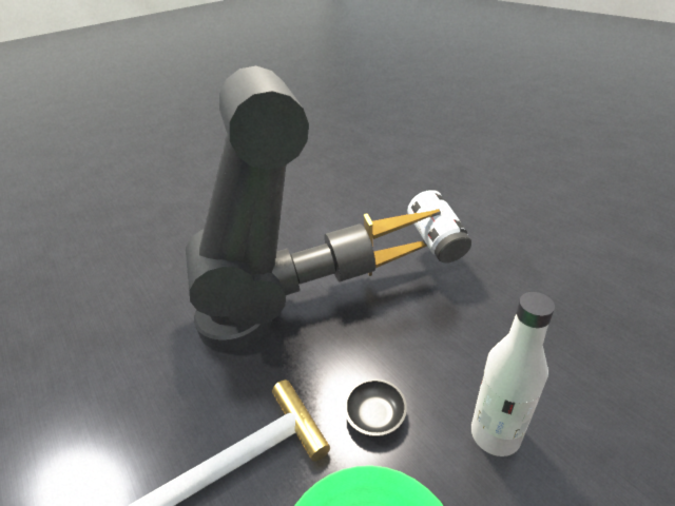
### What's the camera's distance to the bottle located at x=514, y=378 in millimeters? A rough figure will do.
437 mm.

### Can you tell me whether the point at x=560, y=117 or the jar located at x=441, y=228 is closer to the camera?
The jar located at x=441, y=228, it seems.

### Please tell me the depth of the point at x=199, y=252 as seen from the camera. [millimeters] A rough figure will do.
Maybe 612 mm.

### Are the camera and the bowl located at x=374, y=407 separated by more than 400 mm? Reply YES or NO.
YES

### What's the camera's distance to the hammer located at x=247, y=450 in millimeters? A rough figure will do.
Maybe 527 mm.

